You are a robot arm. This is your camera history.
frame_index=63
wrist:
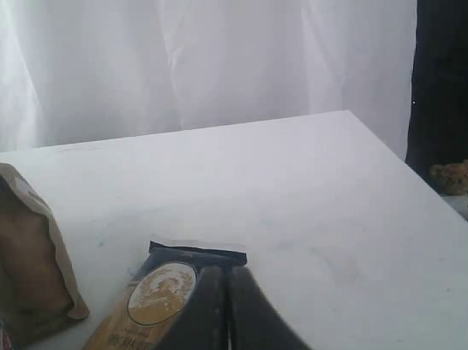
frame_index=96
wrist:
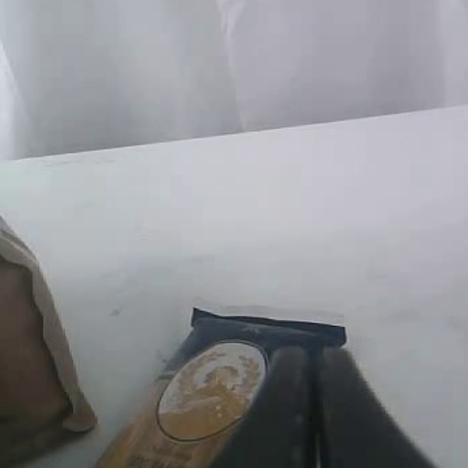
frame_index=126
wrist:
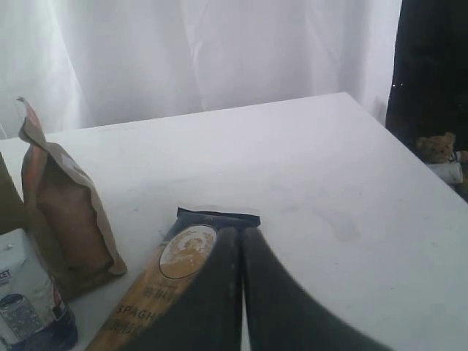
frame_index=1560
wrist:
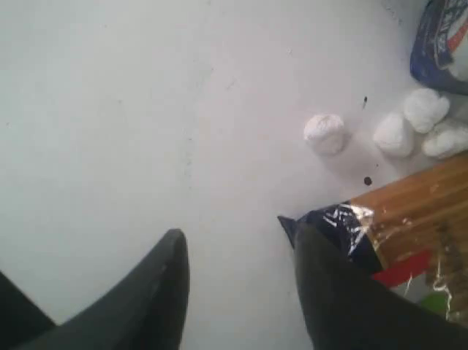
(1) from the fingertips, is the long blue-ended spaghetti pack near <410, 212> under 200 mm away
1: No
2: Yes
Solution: 2
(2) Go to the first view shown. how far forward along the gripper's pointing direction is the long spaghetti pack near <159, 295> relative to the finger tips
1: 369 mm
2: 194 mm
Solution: 2
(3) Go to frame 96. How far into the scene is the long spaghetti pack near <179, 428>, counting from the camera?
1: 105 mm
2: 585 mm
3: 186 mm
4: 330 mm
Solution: 4
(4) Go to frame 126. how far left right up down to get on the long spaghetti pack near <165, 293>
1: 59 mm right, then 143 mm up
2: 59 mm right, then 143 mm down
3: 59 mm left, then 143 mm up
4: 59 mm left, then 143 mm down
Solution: 4
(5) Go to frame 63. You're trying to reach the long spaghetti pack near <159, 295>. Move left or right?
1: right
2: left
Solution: 2
